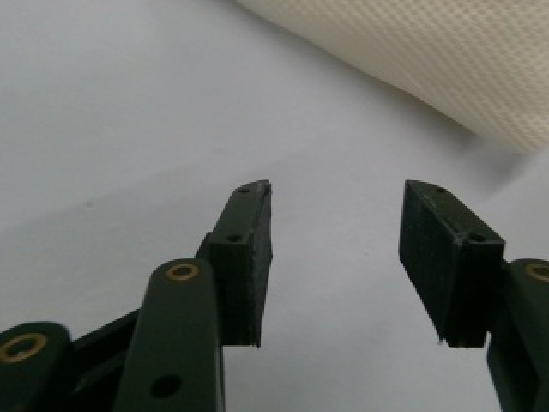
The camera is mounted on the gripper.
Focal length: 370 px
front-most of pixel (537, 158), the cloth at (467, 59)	The cloth at (467, 59).
